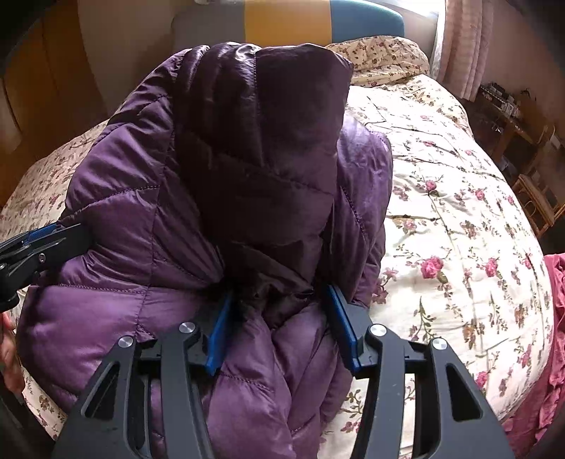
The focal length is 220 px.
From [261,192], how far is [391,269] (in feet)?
0.387

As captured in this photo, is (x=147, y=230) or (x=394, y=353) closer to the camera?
(x=394, y=353)

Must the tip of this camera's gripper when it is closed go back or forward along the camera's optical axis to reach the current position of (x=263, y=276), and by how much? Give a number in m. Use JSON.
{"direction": "back", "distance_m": 0.022}

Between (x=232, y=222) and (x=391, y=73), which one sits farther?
(x=391, y=73)

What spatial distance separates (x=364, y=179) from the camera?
0.344ft

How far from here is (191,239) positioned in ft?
0.343

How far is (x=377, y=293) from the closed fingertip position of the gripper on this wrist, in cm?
6.8

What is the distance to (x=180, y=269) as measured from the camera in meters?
0.105

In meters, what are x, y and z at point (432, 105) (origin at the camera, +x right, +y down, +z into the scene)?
(0.544, -0.469, 0.529)

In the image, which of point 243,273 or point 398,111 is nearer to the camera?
point 243,273

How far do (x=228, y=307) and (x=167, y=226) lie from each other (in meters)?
0.051

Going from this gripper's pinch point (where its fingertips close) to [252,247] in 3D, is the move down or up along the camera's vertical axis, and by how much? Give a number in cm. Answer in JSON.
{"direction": "up", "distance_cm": 3.2}

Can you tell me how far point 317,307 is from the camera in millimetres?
111

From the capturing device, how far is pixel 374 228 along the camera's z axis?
0.343 feet

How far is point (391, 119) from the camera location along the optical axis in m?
0.288

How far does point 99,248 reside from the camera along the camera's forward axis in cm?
8.8

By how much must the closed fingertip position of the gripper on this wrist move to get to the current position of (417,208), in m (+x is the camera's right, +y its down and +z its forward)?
(0.136, -0.065, 0.057)

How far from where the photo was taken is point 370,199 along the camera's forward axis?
10.5 cm

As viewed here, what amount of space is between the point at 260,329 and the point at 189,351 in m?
0.038

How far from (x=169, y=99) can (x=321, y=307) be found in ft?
0.483

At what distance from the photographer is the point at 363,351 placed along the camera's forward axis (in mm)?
68

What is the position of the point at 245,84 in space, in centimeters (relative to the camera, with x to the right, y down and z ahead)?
(-1.4, -6.4, 7.5)

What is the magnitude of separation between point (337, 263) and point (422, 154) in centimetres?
24.7

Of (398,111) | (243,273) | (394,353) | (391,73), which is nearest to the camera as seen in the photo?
(394,353)

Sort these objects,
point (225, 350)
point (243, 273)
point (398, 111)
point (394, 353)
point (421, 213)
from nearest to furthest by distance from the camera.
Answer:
point (394, 353) → point (225, 350) → point (243, 273) → point (421, 213) → point (398, 111)

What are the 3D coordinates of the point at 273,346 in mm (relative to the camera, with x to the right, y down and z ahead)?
(-3, 51, 94)

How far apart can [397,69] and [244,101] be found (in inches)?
39.49
